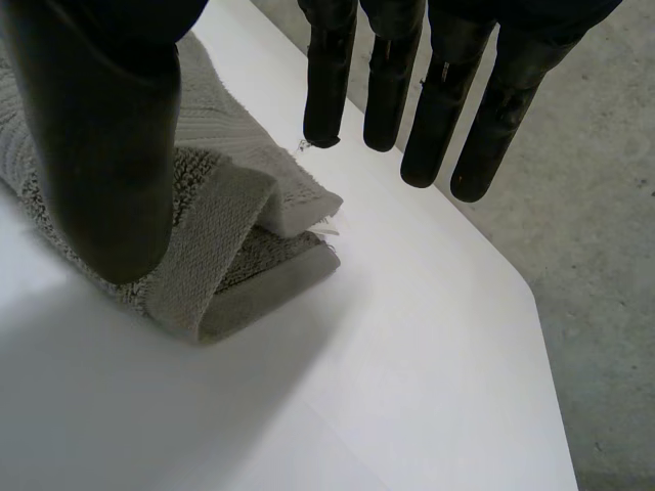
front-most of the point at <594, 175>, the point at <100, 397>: point at <100, 397>
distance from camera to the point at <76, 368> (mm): 121
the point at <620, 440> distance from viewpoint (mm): 686
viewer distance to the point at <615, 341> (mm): 638
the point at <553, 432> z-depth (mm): 342
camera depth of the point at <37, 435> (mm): 105
